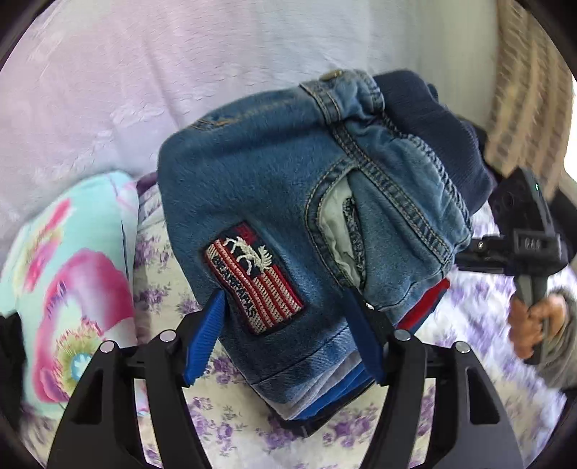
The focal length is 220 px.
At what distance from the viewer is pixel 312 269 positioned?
0.381 feet

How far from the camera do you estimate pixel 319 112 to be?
0.120 m

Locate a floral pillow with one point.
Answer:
(65, 274)

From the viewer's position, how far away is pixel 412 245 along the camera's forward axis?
110mm

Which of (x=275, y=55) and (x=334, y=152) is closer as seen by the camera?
(x=334, y=152)

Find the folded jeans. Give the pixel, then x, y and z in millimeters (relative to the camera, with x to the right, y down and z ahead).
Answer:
(273, 201), at (-7, -20, 123)

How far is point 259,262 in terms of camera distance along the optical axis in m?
0.116

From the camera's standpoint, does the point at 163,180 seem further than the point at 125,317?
No

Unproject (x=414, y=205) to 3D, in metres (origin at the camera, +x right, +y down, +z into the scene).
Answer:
(0.074, -0.018, 0.111)

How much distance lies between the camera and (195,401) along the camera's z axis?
0.648 feet

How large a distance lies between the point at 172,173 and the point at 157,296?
252mm

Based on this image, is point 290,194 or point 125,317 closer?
point 290,194

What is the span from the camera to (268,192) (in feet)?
0.407

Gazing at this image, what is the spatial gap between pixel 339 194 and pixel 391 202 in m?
0.031

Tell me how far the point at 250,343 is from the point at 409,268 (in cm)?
9.9

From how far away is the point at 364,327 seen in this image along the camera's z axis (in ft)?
0.271

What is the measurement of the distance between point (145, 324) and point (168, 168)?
0.842 ft

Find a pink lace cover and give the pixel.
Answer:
[144,72]

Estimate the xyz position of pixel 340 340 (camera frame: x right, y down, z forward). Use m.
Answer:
(0.030, 0.056, 0.109)

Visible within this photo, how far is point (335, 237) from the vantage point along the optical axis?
0.118 metres
